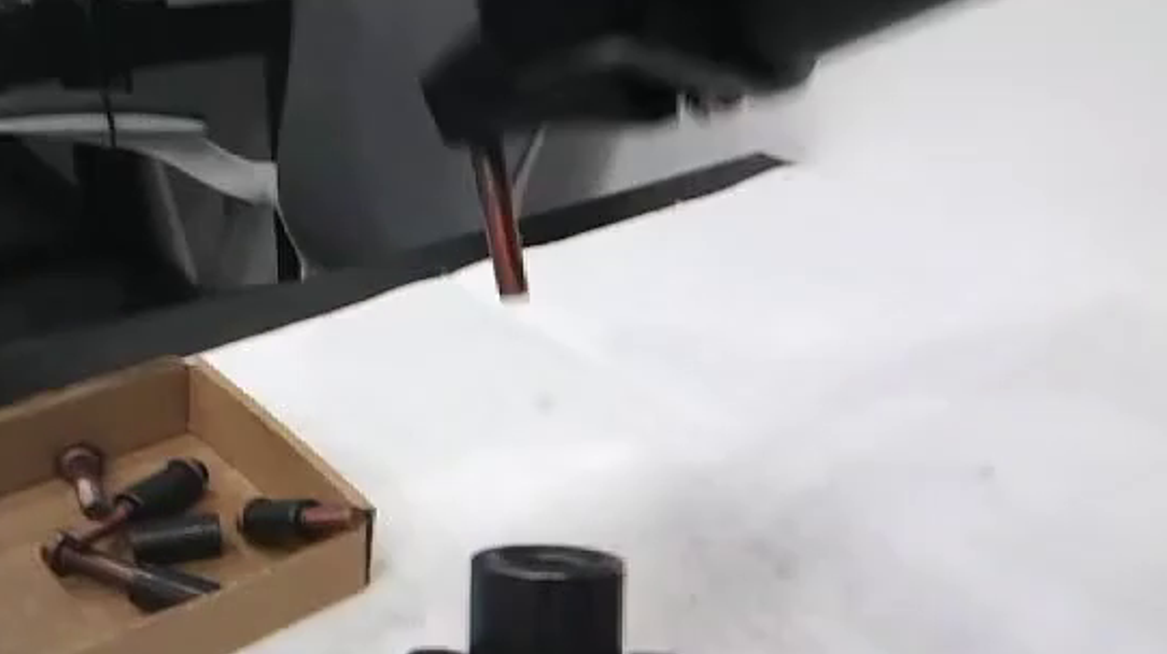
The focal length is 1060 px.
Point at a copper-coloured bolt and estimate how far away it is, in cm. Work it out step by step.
Position in the image: (498, 226)
Endpoints: (486, 147), (516, 297)
Span in pixels = √((516 - 486)² + (297 - 147)²) = 153 px
Physical span ≈ 4.3 cm
Distance from the camera = focal length × physical span / span in pixels = 1060 × 4.3 / 153 = 29.8 cm
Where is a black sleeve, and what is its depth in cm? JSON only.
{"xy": [545, 601], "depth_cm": 10.7}
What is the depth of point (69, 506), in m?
0.465
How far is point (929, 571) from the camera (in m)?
0.465
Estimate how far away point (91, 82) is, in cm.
121.0
